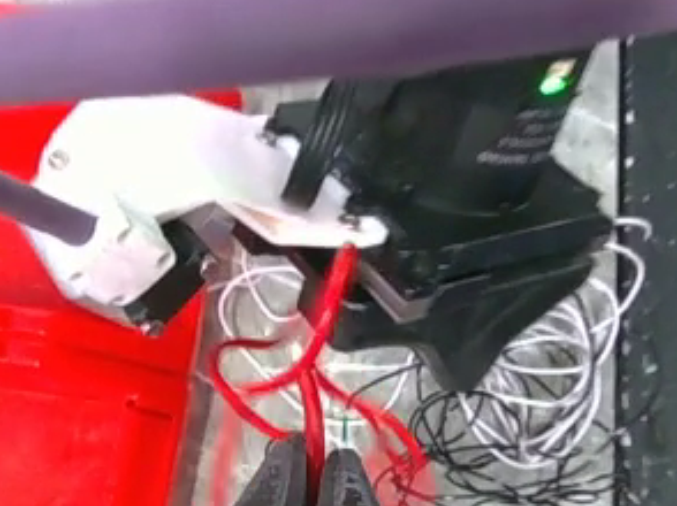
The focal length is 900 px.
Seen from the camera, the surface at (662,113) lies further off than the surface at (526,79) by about 7 inches.
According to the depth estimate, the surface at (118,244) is 8 inches from the camera.
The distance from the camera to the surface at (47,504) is 14 inches.
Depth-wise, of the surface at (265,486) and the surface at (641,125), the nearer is the surface at (265,486).
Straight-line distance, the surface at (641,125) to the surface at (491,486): 7 inches.
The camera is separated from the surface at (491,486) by 14 inches.
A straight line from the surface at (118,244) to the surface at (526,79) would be 4 inches long.
